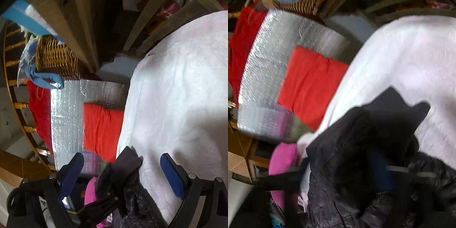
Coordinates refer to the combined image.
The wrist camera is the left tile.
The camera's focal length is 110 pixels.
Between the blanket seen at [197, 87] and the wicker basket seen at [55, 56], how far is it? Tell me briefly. Estimated: 49.4 cm.
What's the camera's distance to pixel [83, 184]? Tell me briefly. Looks like 96.9 cm.
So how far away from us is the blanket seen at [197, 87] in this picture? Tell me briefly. Somewhere near 12.0 cm.
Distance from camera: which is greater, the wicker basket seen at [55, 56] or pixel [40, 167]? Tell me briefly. Probably pixel [40, 167].
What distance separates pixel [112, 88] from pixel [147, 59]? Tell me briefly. 52.0 cm or so.
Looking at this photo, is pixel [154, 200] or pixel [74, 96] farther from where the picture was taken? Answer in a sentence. That would be pixel [74, 96].
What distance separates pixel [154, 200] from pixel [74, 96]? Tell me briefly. Roughly 83.2 cm.
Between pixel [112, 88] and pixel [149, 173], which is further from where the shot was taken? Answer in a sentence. It's pixel [112, 88].
